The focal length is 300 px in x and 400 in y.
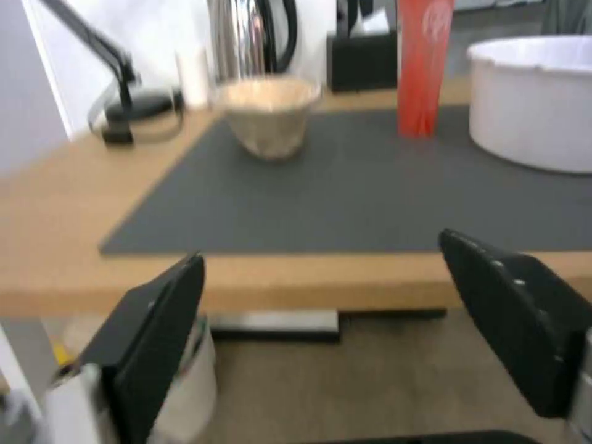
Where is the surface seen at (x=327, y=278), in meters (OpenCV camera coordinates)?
(0.029, 0.031, 0.247)

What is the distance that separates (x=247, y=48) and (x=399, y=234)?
569 mm

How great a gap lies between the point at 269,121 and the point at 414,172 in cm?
18.8

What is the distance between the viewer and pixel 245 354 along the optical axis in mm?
1138

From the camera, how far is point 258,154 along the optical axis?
0.44 metres

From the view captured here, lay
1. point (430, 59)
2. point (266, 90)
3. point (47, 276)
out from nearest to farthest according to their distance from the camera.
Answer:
point (47, 276) → point (430, 59) → point (266, 90)

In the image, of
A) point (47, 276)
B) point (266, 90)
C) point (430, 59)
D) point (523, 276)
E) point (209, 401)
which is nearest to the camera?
point (523, 276)

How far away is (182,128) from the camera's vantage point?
24.29 inches

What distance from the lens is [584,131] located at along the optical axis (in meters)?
0.32

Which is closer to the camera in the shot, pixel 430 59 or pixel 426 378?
pixel 430 59

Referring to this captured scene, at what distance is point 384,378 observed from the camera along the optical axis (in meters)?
1.03

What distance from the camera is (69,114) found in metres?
0.95

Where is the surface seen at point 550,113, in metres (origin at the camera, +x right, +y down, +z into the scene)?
(0.279, -0.093, 0.323)

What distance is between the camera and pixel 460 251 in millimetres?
111

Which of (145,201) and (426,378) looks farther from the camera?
(426,378)

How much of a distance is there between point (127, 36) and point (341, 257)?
34.81 inches

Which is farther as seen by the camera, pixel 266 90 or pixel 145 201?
pixel 266 90

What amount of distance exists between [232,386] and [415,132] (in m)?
0.88

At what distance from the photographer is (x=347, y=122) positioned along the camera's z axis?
1.840ft

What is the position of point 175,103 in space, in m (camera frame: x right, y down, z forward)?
(-0.275, -0.219, 0.712)

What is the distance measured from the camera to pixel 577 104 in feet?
1.01

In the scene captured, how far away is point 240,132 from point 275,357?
2.734ft

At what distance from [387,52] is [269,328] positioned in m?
0.86
